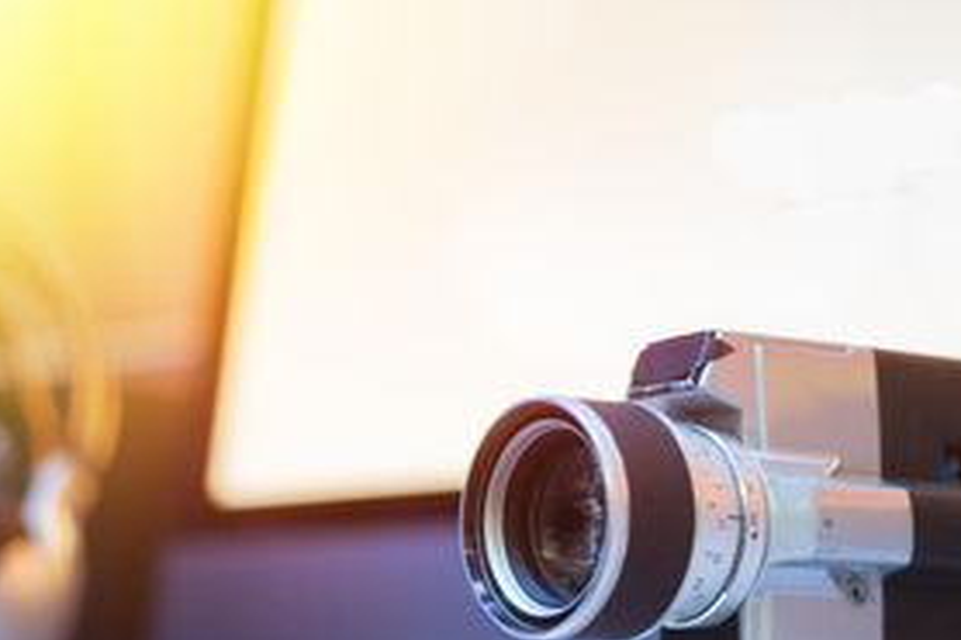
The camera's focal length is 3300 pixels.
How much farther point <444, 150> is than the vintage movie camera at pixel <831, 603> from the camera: 13.6 inches.
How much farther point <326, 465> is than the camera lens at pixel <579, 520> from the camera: 14.7 inches.
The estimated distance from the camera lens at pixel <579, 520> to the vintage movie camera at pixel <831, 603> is 2.9 inches.
